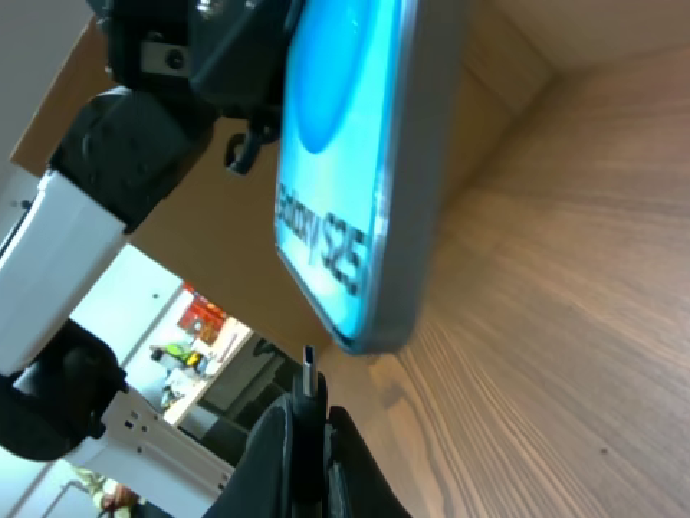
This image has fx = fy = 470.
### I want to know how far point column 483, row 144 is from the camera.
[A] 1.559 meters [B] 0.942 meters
[B] 0.942 meters

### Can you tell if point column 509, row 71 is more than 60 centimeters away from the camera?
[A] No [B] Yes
[B] Yes

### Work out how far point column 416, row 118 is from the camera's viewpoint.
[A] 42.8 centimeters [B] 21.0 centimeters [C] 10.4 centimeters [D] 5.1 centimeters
[D] 5.1 centimeters

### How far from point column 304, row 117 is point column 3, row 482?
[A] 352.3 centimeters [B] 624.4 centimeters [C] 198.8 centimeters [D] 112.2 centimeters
[A] 352.3 centimeters

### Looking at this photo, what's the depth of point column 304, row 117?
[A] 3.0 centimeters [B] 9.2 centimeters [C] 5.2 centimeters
[B] 9.2 centimeters

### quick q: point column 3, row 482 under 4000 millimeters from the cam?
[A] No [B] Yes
[B] Yes

